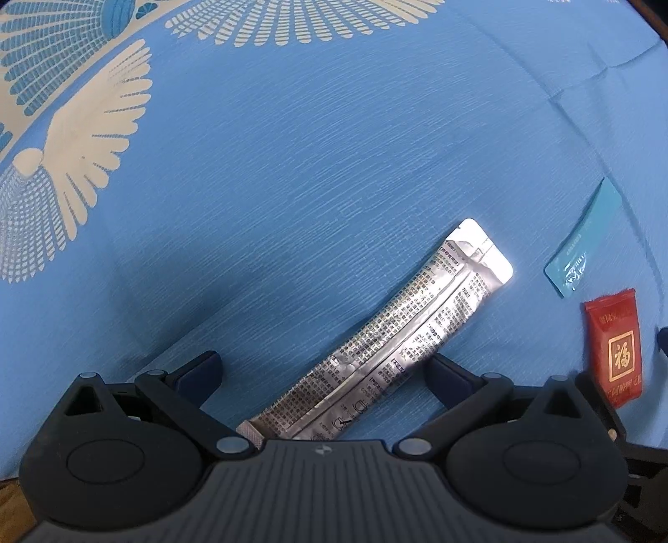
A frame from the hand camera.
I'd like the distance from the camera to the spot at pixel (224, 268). 15.9 cm.
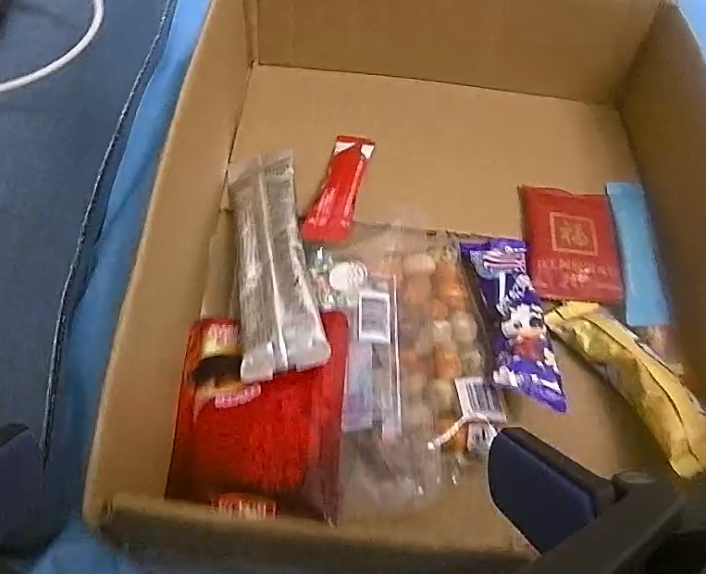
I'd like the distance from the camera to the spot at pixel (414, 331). 32.2 cm.
